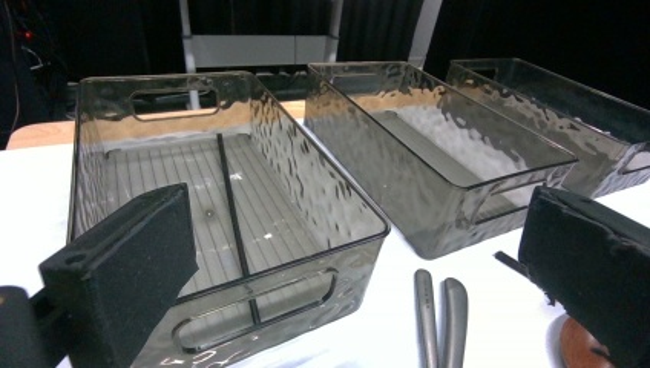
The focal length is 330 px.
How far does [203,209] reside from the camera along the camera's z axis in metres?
0.289

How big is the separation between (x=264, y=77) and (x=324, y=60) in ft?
1.788

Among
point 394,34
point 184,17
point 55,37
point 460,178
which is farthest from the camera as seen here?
point 394,34

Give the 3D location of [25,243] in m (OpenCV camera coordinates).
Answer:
(-0.220, 0.043, 0.242)

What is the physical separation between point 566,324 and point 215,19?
2014mm

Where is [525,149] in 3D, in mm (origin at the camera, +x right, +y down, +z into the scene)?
(201, -35, 333)

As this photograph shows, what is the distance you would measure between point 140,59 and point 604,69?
68.04 inches

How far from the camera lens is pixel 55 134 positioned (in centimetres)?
38.8

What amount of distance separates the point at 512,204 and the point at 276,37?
5.145 feet

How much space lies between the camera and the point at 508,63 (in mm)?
555

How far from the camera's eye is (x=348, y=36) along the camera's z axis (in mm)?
2304

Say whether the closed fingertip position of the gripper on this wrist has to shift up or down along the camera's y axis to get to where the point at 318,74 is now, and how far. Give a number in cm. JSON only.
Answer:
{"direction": "up", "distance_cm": 13.4}

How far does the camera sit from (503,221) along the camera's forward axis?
29.4cm

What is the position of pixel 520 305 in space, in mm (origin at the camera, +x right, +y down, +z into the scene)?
(148, 92, 251)

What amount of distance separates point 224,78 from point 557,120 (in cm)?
37.7

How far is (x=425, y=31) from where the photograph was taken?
2626 millimetres

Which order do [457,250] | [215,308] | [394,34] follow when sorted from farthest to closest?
[394,34] > [457,250] > [215,308]

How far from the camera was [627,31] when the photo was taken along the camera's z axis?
0.963m

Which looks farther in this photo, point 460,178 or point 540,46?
point 540,46

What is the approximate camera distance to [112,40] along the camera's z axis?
1.433 m

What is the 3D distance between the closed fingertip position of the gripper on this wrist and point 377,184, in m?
0.204

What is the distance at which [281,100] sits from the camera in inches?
77.67

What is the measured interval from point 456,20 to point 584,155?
126.6 centimetres

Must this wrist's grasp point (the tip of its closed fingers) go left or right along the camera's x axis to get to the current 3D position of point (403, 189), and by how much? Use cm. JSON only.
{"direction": "right", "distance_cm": 5.7}

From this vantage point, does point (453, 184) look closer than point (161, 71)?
Yes

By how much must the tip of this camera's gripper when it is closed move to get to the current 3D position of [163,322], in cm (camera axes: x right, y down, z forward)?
(-7.9, 5.2, 2.8)

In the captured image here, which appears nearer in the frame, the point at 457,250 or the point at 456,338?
the point at 456,338
